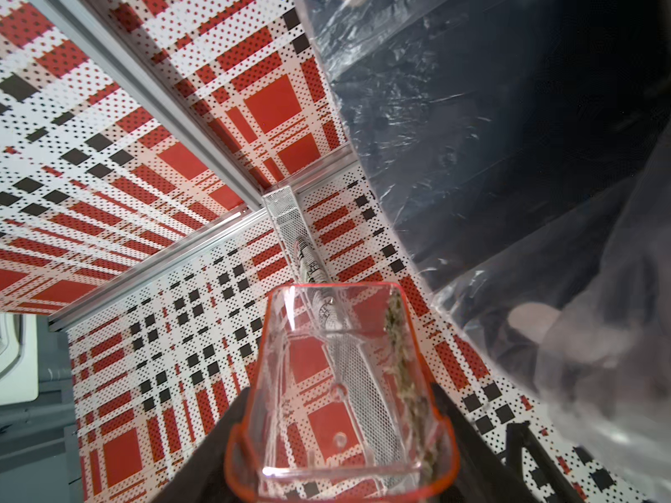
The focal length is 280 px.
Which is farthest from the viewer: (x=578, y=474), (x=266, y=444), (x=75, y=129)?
(x=578, y=474)

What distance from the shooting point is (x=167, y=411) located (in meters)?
0.530

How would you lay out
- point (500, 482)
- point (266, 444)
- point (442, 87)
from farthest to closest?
point (442, 87), point (266, 444), point (500, 482)

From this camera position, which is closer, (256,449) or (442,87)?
(256,449)

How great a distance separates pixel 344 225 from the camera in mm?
549

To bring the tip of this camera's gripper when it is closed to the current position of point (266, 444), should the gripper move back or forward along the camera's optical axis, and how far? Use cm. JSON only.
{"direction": "back", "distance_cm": 2.1}

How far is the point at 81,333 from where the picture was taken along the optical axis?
1.982 ft

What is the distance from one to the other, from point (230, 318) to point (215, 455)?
0.531 meters

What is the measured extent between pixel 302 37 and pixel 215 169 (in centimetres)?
21.1

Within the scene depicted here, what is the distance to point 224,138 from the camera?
431mm

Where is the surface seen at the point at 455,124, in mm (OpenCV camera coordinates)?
(98, -96, 227)

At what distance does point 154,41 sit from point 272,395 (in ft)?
1.227

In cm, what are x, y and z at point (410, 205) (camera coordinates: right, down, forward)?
(6.6, -3.7, 24.5)

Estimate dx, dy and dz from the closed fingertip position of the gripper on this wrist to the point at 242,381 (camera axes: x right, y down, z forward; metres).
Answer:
(-0.172, 0.171, 0.423)

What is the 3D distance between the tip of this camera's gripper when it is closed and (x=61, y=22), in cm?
34.4

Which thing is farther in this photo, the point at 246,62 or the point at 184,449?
the point at 184,449

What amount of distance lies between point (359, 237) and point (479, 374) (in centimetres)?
28.7

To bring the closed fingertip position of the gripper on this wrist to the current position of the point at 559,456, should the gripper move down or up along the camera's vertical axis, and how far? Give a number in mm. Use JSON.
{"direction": "down", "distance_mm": 218}

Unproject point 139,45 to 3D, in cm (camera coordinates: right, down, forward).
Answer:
(-20.5, -20.1, 29.3)

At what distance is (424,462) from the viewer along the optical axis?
0.229 feet

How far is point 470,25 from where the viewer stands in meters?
0.192

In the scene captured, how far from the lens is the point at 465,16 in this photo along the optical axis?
0.616 feet

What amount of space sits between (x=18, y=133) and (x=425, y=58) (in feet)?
1.376

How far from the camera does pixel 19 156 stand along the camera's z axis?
1.059 ft

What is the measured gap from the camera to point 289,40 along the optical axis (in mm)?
363

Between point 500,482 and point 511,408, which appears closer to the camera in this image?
point 500,482

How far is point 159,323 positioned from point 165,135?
0.368 m
